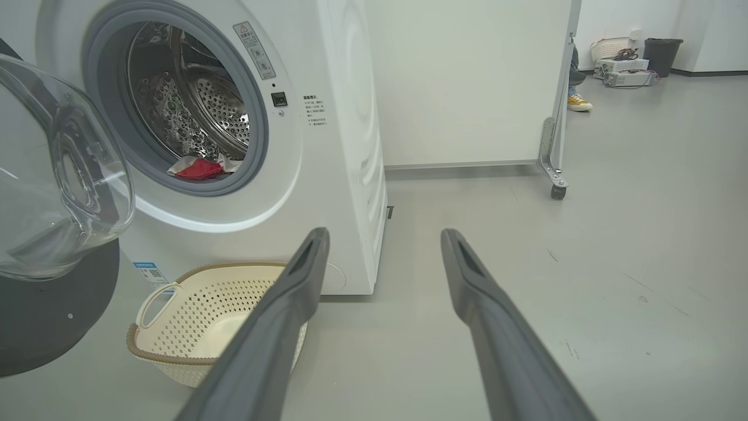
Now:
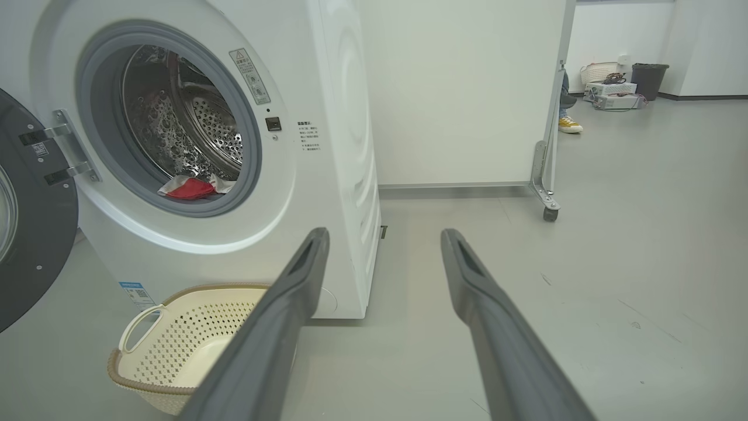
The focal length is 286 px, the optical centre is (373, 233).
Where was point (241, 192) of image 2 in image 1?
[249, 171]
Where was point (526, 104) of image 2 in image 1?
[534, 80]
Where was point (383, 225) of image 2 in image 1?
[390, 206]
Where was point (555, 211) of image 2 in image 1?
[563, 189]
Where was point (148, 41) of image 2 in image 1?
[152, 18]
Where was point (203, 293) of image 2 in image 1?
[215, 271]
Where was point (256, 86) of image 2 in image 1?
[261, 61]
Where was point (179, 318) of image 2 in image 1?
[192, 295]
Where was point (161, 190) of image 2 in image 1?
[170, 170]
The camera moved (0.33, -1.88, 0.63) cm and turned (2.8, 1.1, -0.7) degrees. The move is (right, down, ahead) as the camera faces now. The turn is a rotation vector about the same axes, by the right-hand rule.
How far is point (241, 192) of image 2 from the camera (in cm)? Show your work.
Match in image 1: (249, 171)
Lens distortion: small
With the camera's turn undone = (249, 171) rotated by (-2.8, -1.1, 0.7) degrees = (244, 183)
Shift in y = 183 - 192 = -9 px, too small to triangulate
Estimated depth ≈ 53.4 cm
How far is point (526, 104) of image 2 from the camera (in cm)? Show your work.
Match in image 1: (534, 80)
Lens distortion: small
With the camera's turn undone = (534, 80) rotated by (-2.8, -1.1, 0.7) degrees = (525, 101)
Shift in y = 101 - 104 = -3 px, too small to triangulate
Estimated depth ≈ 96.9 cm
